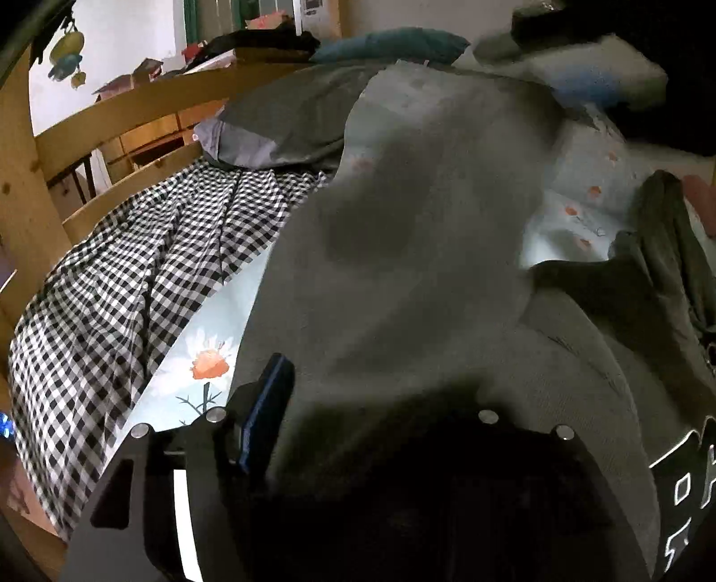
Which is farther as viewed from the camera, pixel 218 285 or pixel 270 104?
pixel 270 104

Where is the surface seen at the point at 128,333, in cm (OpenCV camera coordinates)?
(-16.9, 2.4, 15.4)

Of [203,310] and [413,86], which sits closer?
[203,310]

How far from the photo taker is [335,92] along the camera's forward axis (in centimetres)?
33.3

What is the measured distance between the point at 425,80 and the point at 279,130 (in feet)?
0.85

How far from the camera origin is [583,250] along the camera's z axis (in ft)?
0.69

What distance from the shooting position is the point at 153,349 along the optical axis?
0.14m

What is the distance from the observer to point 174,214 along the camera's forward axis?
28.5 centimetres

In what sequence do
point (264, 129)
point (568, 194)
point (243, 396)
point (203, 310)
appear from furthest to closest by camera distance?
point (264, 129) → point (568, 194) → point (203, 310) → point (243, 396)

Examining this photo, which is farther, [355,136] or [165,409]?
[355,136]

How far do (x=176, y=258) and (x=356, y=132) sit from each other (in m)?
0.26

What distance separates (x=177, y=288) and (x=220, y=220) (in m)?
0.10

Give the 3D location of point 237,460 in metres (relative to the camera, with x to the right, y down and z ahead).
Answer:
(-0.033, 0.044, 0.063)

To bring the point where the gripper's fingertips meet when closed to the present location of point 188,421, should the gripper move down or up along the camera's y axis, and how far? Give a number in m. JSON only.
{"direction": "down", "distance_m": 0.023}

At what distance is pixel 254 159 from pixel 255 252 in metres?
0.24

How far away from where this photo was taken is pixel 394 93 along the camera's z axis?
320 mm

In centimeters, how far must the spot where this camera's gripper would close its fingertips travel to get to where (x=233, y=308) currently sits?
8.8

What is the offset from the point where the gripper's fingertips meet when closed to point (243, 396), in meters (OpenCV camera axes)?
(-0.039, -0.002, -0.044)

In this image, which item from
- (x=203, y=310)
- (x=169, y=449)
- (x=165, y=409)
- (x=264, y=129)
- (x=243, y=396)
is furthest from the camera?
(x=264, y=129)

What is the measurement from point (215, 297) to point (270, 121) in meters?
0.32

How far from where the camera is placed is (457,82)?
0.36 meters

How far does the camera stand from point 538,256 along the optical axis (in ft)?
0.65

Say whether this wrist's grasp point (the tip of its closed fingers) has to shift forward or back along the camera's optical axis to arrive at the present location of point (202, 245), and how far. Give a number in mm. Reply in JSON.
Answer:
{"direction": "forward", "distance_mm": 102}

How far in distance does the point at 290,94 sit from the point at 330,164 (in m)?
0.15

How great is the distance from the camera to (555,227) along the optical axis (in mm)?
241

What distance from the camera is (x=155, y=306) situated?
0.17 metres

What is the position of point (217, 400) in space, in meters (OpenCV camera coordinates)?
(-0.067, 0.048, 0.116)
